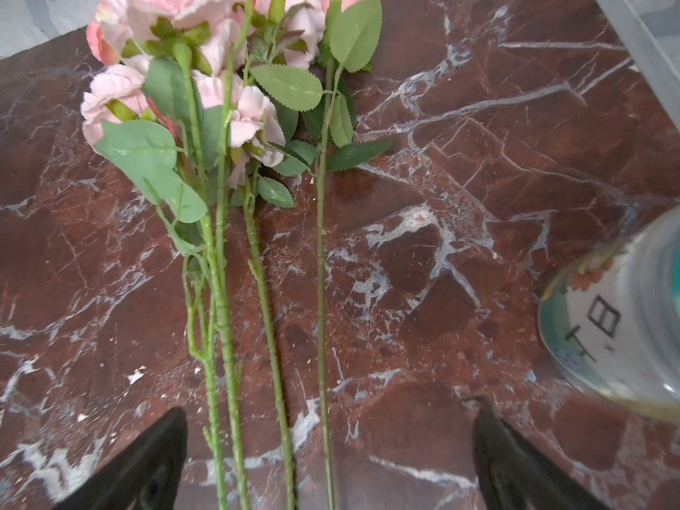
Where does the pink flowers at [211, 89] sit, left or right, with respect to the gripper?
left
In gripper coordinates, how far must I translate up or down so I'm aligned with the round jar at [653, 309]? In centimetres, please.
2.6 centimetres up
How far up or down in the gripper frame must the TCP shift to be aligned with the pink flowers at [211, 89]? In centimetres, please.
9.6 centimetres up
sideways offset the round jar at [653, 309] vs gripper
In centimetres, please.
11.6 centimetres right
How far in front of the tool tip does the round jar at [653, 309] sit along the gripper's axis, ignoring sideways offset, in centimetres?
2.2 centimetres
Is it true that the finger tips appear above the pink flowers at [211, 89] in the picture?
no
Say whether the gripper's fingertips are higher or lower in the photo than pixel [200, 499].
higher
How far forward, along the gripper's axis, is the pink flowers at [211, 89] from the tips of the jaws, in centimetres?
14.4 centimetres
